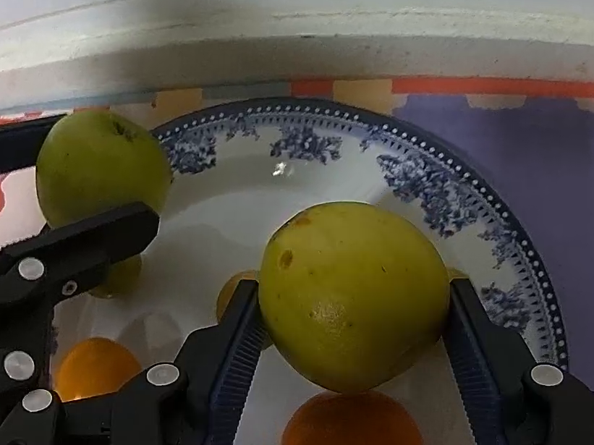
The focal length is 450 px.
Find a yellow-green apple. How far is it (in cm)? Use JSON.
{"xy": [353, 295], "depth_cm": 9.5}
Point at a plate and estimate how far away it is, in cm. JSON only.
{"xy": [522, 244], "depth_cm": 15.1}
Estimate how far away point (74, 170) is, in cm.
12.2
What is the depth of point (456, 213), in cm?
16.3
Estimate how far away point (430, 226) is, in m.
0.164
